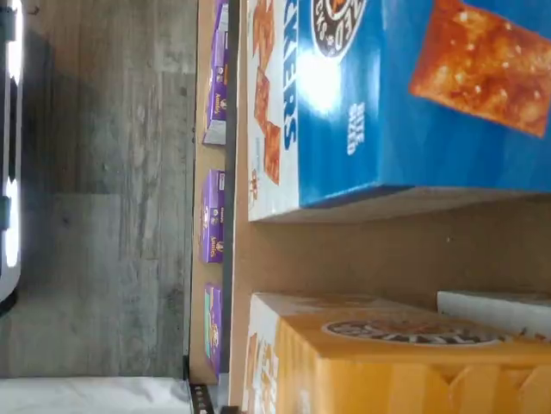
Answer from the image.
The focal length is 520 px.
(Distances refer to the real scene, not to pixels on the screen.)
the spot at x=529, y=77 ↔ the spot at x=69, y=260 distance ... 97.0 cm
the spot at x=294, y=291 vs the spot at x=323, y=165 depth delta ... 16.2 cm
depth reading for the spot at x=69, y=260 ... 97.1 cm
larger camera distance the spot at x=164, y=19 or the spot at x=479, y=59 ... the spot at x=164, y=19
